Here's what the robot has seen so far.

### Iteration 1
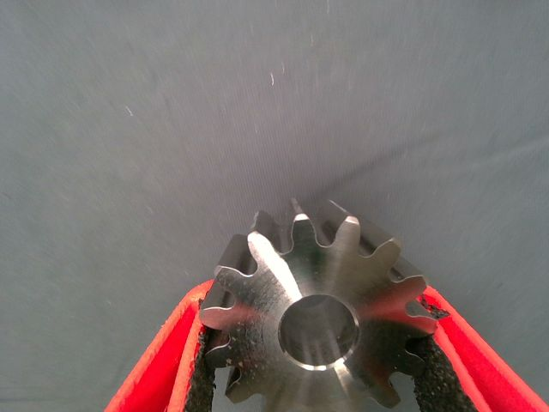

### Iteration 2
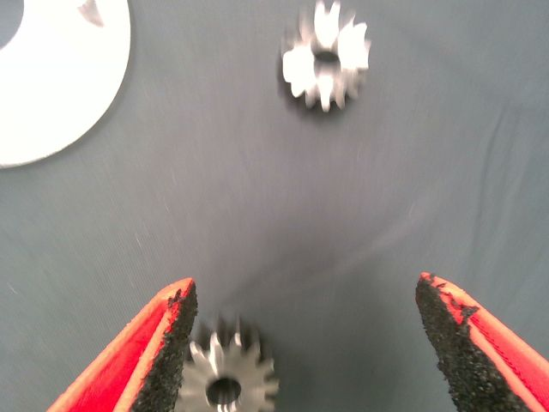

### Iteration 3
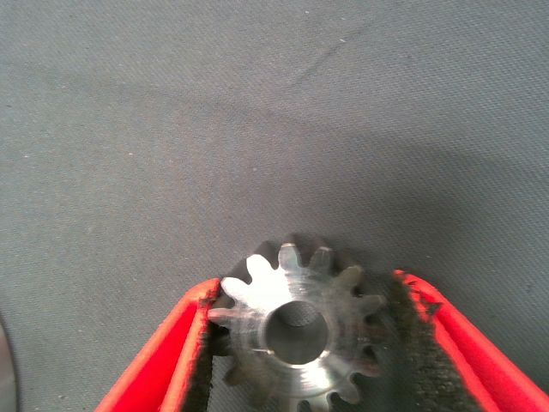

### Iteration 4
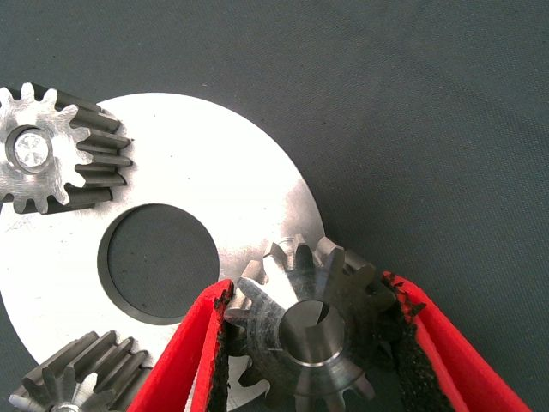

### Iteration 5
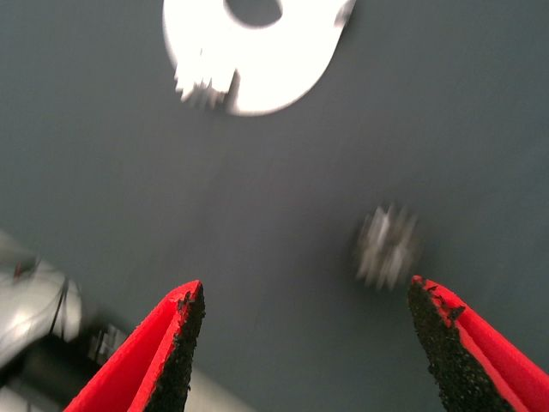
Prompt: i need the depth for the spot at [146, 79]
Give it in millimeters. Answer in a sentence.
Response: The camera sees the spot at [146, 79] at a depth of 240 millimetres.

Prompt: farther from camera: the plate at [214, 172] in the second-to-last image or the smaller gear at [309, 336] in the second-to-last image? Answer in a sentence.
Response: From the camera's viewpoint, the farther of the plate at [214, 172] in the second-to-last image and the smaller gear at [309, 336] in the second-to-last image is the plate.

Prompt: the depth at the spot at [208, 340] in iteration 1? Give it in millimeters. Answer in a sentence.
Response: The spot at [208, 340] in iteration 1 has a depth from the camera of 73 millimetres.

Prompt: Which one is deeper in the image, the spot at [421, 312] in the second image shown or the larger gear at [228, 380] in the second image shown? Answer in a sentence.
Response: Of the pair the larger gear at [228, 380] in the second image shown and the spot at [421, 312] in the second image shown, the one farther out is the larger gear at [228, 380] in the second image shown.

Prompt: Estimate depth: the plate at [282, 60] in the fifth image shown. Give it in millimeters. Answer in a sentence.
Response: The range from the camera to the plate at [282, 60] in the fifth image shown is 241 millimetres.

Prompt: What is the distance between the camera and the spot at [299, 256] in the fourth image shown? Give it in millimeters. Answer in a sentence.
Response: From the look of it, the spot at [299, 256] in the fourth image shown is 80 millimetres from the camera.

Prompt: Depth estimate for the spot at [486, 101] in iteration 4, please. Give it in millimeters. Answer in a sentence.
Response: Relative to the camera, the spot at [486, 101] in iteration 4 sits at a depth of 134 millimetres.

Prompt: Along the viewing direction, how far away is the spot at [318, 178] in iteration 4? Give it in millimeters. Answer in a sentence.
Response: Measured from the camera, the spot at [318, 178] in iteration 4 is 136 millimetres away.

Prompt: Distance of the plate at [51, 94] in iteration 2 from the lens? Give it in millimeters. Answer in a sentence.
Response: The plate at [51, 94] in iteration 2 lies at roughly 148 millimetres from the camera.

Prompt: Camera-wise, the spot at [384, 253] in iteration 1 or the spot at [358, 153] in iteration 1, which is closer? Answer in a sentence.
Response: For the spot at [384, 253] in iteration 1 versus the spot at [358, 153] in iteration 1, closer to the camera is the spot at [384, 253] in iteration 1.

